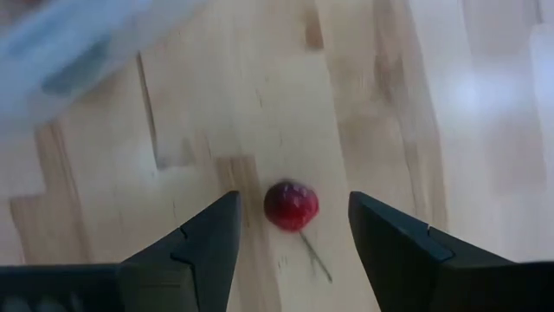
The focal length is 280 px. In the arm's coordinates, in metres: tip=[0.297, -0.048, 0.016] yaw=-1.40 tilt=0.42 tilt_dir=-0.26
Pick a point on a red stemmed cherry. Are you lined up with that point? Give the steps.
Red stemmed cherry: at (291, 208)
Going straight down, the gripper lands at: (291, 197)
Error right in the image: about -0.001 m
Error up in the image: about -0.004 m
Image right, in the arm's axes = (cos(yaw), sin(yaw)) = (cos(-1.40), sin(-1.40)) = (0.170, -0.985)
Image up, in the arm's axes = (-sin(yaw), cos(yaw)) = (0.985, 0.170)
Move = error right * image right + error up * image up = -0.001 * (0.170, -0.985) + (-0.004) * (0.985, 0.170) = (-0.004, 0.000) m
Target = tip + move = (0.297, -0.048) + (-0.004, 0.000) = (0.293, -0.048) m
Length of the move = sqrt((-0.004)^2 + 0.000^2) = 0.004 m
Lined up (within 0.02 m)? 0.004 < 0.02, so yes
